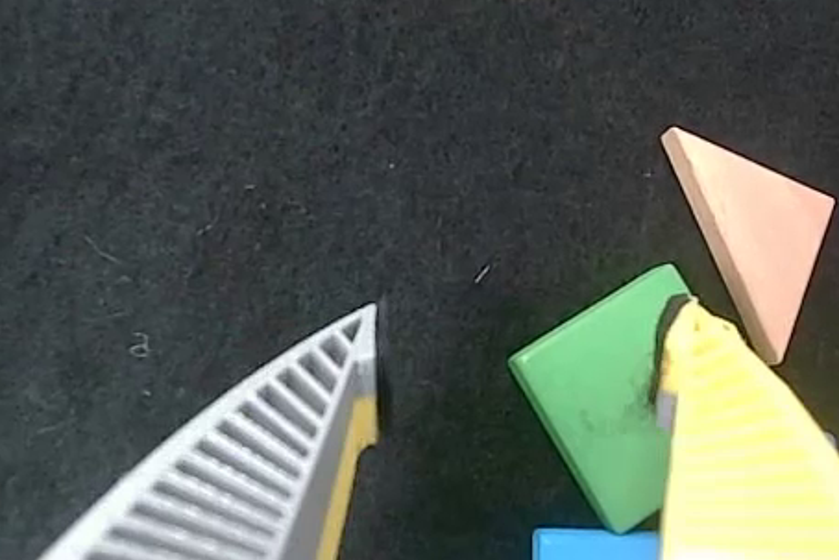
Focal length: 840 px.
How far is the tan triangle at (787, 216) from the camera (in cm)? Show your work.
Actual span ~ 2.6 cm
Edge pixels: (712, 251), (829, 198)
Span in pixels = sqrt((829 - 712)**2 + (251 - 198)**2) = 128 px
Depth = focal length * actual span / span in pixels = 840 * 2.6 / 128 = 17.1 cm
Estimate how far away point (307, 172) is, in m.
0.162
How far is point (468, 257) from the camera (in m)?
0.161
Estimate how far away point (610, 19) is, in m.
0.173
